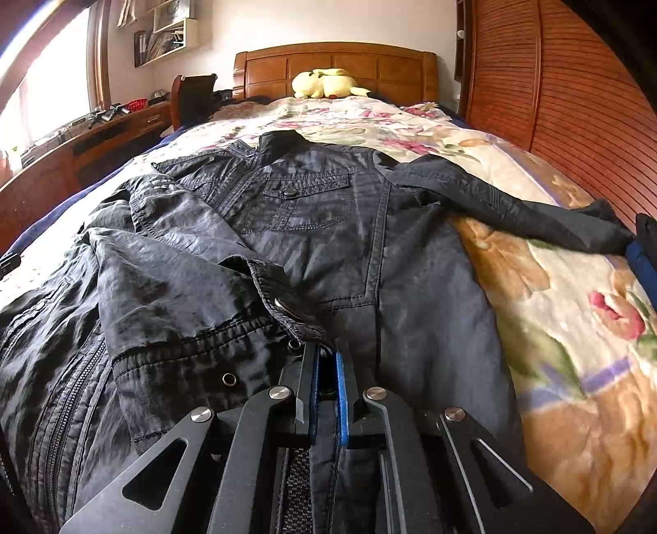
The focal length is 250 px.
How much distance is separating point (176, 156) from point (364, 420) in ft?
2.672

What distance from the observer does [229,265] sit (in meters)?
0.157

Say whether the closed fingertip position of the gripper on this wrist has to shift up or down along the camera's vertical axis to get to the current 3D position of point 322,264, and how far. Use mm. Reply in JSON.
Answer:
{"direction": "up", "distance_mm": 47}

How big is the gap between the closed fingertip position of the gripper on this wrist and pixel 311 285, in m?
0.058

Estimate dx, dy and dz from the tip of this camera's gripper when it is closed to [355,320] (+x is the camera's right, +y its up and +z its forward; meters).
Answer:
(0.015, 0.011, 0.026)

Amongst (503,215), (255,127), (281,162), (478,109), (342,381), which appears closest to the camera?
(342,381)

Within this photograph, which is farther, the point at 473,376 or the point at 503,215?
the point at 503,215

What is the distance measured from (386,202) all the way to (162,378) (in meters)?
0.248

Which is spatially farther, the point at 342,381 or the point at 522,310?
the point at 522,310

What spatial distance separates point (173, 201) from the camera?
266 mm

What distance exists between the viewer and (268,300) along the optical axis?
13.4cm

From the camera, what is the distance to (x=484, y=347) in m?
0.133

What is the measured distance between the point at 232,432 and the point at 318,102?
1443mm

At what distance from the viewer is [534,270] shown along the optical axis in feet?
0.699

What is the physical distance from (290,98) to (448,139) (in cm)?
104.6

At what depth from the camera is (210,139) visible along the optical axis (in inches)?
27.73

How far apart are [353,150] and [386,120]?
0.555 meters

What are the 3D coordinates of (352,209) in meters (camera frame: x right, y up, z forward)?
(0.024, 0.071, 0.253)

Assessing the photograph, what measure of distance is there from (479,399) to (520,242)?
0.766 feet

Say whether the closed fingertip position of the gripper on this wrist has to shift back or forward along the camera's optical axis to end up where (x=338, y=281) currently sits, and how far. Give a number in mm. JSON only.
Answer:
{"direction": "forward", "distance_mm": 50}

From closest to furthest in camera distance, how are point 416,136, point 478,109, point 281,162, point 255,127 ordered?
point 281,162 → point 416,136 → point 255,127 → point 478,109

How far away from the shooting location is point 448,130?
57.7 cm

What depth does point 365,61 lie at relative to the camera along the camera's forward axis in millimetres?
1185

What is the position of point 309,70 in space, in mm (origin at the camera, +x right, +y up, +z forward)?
(-127, 1366, 1245)

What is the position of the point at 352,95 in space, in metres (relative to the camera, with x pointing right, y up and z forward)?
(0.133, 1.037, 1.165)

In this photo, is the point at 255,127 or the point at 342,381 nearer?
the point at 342,381

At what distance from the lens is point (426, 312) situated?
6.20 inches
